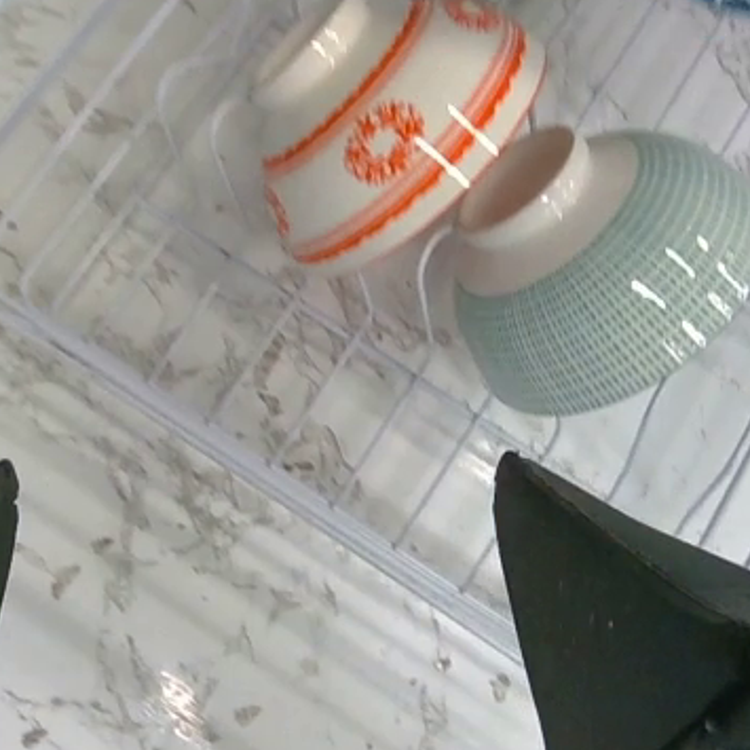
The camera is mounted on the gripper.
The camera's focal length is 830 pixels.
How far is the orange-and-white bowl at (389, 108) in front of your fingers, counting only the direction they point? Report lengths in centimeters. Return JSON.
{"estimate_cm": 14.0}
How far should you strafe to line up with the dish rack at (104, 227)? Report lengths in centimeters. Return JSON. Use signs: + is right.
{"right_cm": -6.9}
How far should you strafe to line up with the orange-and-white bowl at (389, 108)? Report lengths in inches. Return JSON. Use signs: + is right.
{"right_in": 1.6}
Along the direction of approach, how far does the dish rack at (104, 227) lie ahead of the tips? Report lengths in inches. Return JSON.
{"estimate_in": 8.1}
